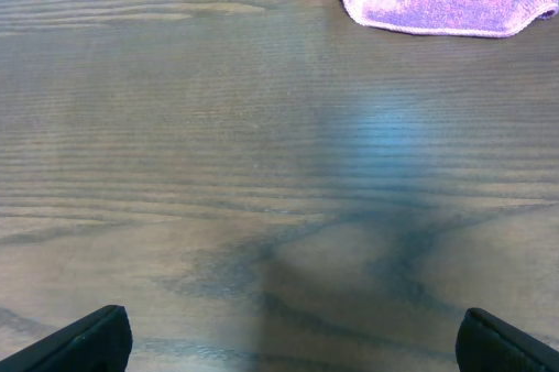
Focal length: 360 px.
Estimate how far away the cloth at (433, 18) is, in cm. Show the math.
True size ~ 13.8 cm
Opposite edges: (352, 18), (547, 18)
Size in the image = 547 - 352 = 195 px
Distance from the camera = focal length * true size / size in the image = 360 * 13.8 / 195 = 25.5 cm
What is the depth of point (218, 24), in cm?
28.4
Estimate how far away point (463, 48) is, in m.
0.249
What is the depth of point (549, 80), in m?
0.231
